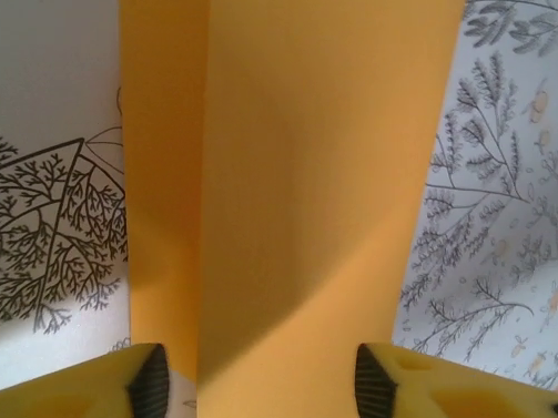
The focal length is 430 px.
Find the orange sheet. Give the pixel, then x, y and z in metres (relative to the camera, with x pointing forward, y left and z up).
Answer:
(316, 138), at (0.123, -0.011, 0.020)

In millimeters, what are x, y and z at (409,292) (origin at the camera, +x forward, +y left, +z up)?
(184, -54, -35)

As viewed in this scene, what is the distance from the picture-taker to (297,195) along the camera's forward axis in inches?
4.92

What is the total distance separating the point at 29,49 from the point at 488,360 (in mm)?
263

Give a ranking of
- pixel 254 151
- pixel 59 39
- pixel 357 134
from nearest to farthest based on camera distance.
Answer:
pixel 59 39 < pixel 254 151 < pixel 357 134

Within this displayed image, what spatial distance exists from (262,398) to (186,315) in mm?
47

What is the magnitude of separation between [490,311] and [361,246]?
0.120 metres

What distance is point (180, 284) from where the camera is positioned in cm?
11.3

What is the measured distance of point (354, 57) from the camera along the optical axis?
0.123 meters

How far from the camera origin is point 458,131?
16.8 centimetres

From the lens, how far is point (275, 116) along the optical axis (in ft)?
0.365

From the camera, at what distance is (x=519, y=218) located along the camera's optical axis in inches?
8.55

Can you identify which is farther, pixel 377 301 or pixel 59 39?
pixel 377 301

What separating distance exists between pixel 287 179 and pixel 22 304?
7.3 centimetres

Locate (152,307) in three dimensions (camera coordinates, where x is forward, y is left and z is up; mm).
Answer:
(114, 34, -26)

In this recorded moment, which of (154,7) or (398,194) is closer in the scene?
(154,7)

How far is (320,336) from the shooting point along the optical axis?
15.3 cm

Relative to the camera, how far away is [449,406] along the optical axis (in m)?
0.072
